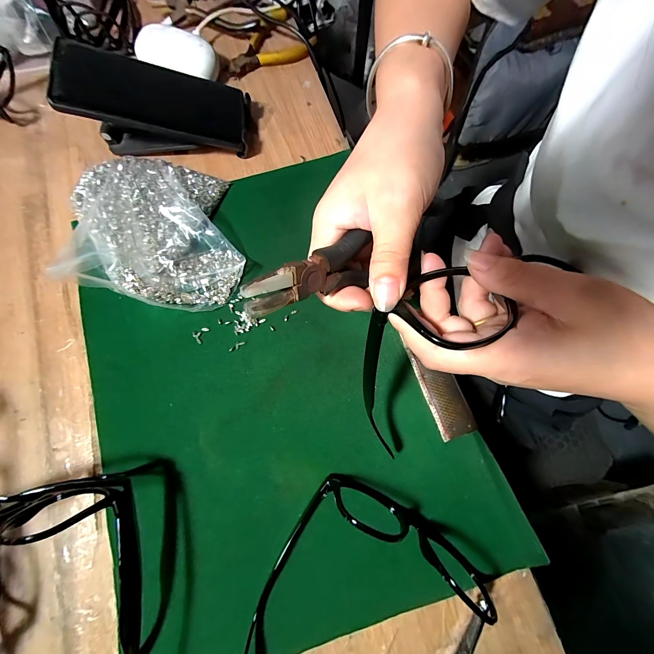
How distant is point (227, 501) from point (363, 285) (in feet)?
0.695

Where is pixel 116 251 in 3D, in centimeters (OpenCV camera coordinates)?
(-20.0, -7.2, 27.4)

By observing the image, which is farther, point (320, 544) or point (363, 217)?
point (320, 544)

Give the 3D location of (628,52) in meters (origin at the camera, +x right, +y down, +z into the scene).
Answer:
(0.151, -0.137, 0.144)

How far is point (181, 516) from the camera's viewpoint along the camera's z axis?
239mm

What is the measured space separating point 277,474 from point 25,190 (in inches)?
15.75

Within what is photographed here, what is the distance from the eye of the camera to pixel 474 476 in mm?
247

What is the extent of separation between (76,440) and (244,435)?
0.483 feet

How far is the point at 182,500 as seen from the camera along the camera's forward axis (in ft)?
0.794

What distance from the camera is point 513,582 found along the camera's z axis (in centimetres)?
23.0

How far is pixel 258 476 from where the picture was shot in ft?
0.810

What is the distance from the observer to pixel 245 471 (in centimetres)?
24.7

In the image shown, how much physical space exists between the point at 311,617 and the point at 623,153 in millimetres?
359

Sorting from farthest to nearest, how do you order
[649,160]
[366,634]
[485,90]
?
[485,90]
[366,634]
[649,160]

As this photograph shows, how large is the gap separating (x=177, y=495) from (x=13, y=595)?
13.9 centimetres

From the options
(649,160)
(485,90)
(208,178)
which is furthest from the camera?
(485,90)

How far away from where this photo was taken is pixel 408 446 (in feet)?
0.833

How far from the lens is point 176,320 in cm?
28.0

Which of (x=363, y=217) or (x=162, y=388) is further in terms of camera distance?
(x=162, y=388)

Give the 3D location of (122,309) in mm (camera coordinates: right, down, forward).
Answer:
(-200, -17, 282)

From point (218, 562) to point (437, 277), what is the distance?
0.891 feet

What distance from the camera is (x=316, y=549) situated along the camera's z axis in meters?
0.229

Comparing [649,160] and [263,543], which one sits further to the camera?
[263,543]
